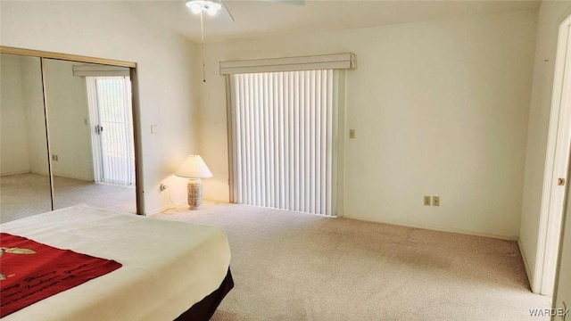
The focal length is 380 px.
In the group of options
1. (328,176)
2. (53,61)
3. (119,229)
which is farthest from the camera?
(328,176)

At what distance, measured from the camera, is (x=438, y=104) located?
3.83 metres

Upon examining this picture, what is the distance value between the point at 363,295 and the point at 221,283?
3.32ft

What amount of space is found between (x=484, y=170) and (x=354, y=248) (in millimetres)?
1507

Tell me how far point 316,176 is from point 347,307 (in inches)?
85.8

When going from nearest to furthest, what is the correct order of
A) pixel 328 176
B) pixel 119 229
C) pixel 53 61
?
pixel 119 229, pixel 53 61, pixel 328 176

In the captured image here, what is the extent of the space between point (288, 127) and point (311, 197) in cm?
90

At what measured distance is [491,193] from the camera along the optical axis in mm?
3719

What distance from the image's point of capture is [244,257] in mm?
3307

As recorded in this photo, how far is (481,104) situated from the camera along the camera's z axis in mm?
3641

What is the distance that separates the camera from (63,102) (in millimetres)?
3637

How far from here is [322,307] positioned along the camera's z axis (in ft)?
8.19

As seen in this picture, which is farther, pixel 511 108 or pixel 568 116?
pixel 511 108

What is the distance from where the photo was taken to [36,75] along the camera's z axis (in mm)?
3377

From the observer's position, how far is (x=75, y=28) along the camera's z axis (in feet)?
11.7

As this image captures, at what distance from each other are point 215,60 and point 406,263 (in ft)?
11.2

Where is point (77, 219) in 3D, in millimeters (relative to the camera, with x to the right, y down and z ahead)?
(-1379, 393, 2500)

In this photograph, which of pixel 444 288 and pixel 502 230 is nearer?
pixel 444 288

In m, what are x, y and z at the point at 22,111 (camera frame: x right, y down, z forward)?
(-2.34, -0.43, 3.36)

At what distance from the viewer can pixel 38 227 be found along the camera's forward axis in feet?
7.66

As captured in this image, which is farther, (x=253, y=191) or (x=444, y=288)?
(x=253, y=191)

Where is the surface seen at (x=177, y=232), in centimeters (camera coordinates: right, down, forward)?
(-65, 44, 229)

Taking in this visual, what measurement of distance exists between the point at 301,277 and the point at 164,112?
2.80 m
